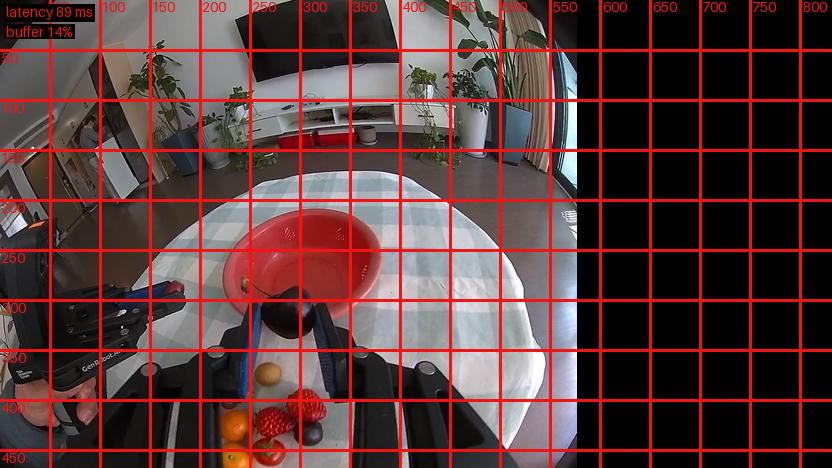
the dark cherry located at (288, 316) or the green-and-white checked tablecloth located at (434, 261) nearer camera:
The dark cherry.
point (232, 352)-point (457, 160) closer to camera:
Point (232, 352).
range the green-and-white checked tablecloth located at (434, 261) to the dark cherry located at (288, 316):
268 mm.
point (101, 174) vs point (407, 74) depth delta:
930 mm.
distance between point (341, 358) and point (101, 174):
3673 mm.
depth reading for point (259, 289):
306 mm.
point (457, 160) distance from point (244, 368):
1946 mm.
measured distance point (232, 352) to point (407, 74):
2300 mm.
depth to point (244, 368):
68 mm.
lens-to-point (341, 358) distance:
71 mm.
